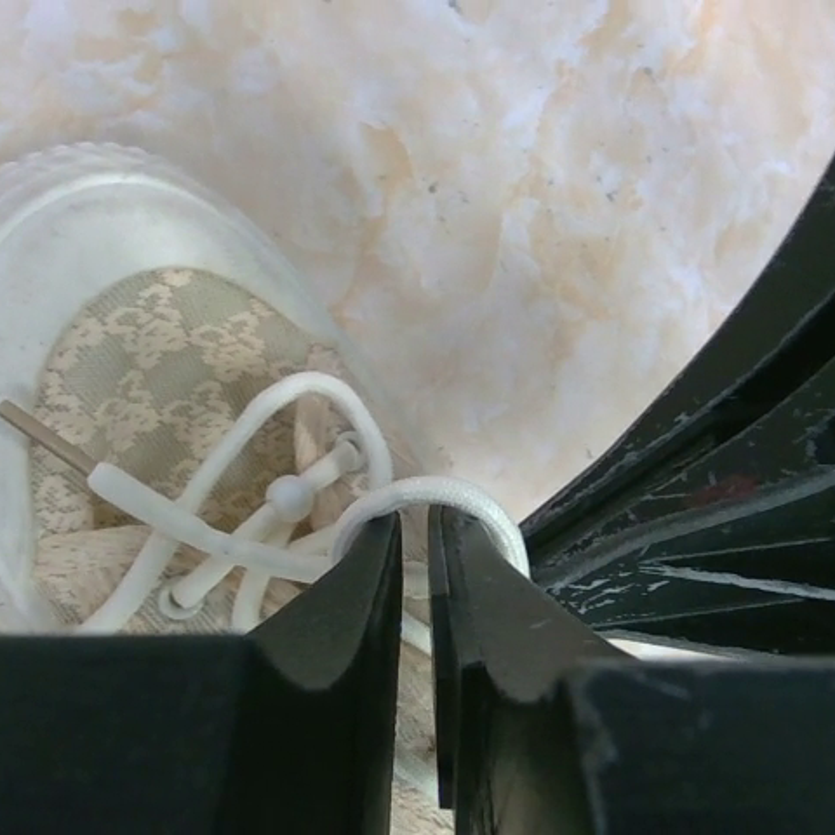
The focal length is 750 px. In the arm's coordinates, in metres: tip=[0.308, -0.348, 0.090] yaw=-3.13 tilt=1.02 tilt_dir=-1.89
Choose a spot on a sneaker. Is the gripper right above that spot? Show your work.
Sneaker: at (112, 322)
Where the gripper would land: (424, 515)
Gap right in the image ≈ -0.058 m
Gap up in the image ≈ 0.037 m
Image right, in the arm's axes = (cos(yaw), sin(yaw)) = (cos(-3.13), sin(-3.13)) = (-1.000, -0.012)
Image up, in the arm's axes = (-sin(yaw), cos(yaw)) = (0.012, -1.000)
Move = gap right × image right + gap up × image up = -0.058 × (-1.000, -0.012) + 0.037 × (0.012, -1.000) = (0.058, -0.036) m
New position = tip + move = (0.308, -0.348) + (0.058, -0.036) = (0.366, -0.384) m
Distance to move = √(0.058² + (-0.036)²) = 0.068 m
Lined up (within 0.02 m)? 0.068 ≥ 0.02, so no
